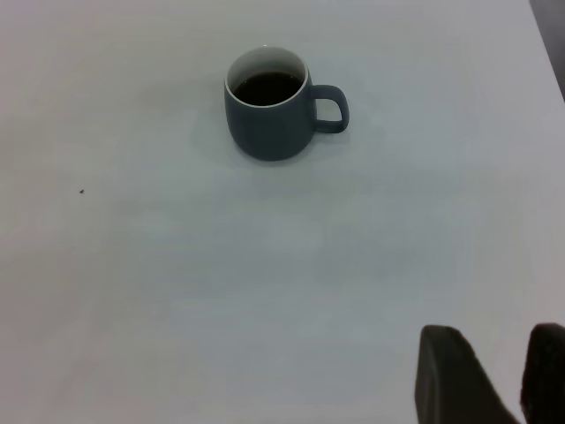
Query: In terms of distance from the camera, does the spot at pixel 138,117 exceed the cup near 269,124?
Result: Yes
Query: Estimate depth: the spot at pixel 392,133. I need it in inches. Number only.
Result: 22.4
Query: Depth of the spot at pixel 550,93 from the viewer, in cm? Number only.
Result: 57.9
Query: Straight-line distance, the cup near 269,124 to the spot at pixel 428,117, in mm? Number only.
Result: 184
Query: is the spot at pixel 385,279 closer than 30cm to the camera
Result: No
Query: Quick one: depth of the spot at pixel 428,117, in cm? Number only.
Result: 57.4
